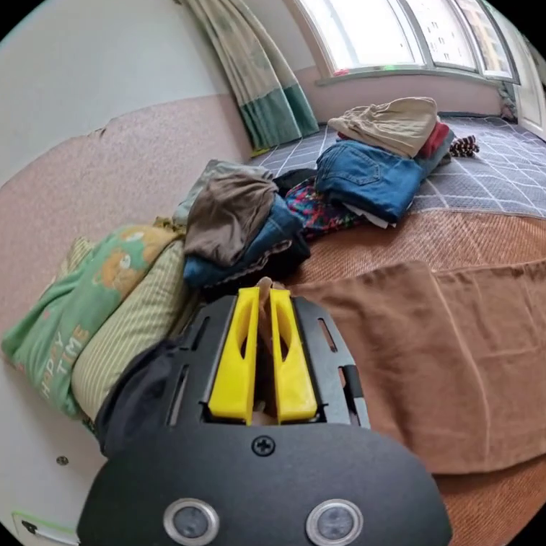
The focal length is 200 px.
How far from the camera would you say the spot at (275, 453) is in mm?
Answer: The distance between the lens and the spot at (275, 453) is 42 mm.
camera distance: the spot at (116, 166) less than the spot at (221, 267)?
Answer: no
How far away does the spot at (254, 459) sit from the point where this was shot in mm?
Answer: The distance from the camera to the spot at (254, 459) comes out to 41 mm.
